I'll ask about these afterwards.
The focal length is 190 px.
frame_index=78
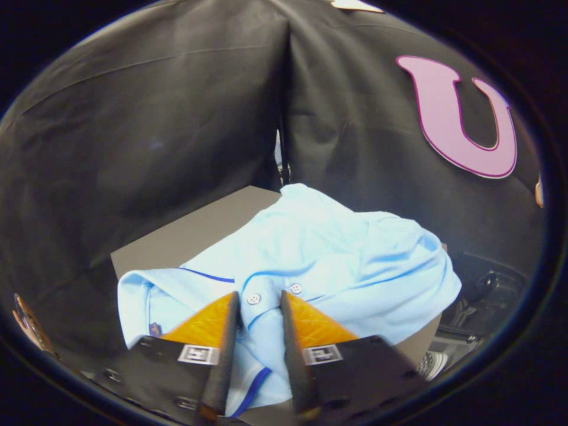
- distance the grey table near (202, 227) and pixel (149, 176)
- 138mm.
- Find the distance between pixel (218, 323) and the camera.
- 86mm.
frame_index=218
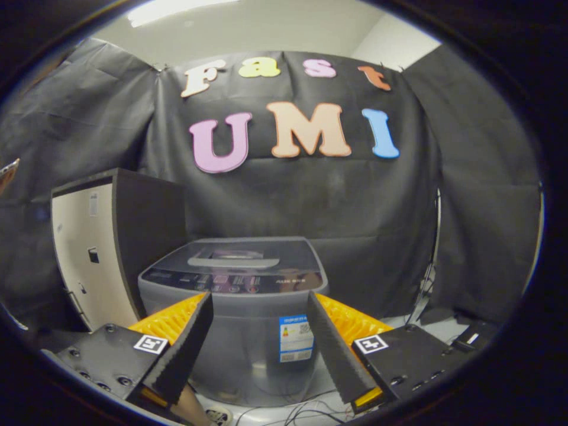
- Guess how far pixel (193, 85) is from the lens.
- 753mm.
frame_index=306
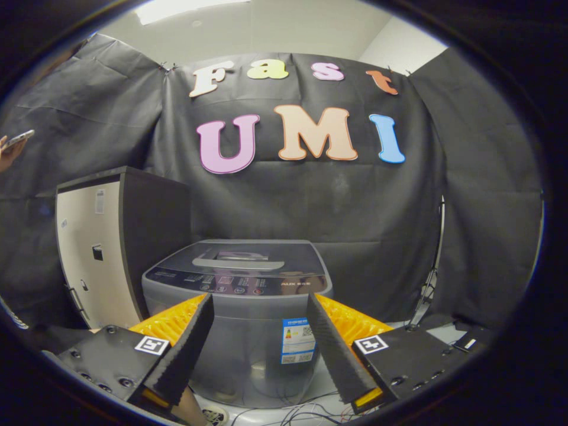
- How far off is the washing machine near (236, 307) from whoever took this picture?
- 255mm.
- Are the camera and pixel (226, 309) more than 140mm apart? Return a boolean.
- True
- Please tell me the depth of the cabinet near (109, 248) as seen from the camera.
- 239mm.
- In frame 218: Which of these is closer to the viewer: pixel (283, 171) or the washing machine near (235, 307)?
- The washing machine near (235, 307).
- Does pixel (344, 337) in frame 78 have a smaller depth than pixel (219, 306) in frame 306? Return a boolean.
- True
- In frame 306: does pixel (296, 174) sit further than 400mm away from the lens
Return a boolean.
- True
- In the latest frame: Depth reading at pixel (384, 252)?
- 755mm.
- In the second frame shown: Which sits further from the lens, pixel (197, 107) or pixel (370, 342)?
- Pixel (197, 107).
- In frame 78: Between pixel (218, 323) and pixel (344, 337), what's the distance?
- 69mm.
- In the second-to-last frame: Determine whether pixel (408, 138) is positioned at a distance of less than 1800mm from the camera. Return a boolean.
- True
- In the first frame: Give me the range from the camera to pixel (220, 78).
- 253mm.
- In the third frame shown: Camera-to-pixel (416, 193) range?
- 752mm.
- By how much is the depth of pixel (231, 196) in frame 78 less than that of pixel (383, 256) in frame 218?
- 406mm.
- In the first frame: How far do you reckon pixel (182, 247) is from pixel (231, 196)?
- 158mm.
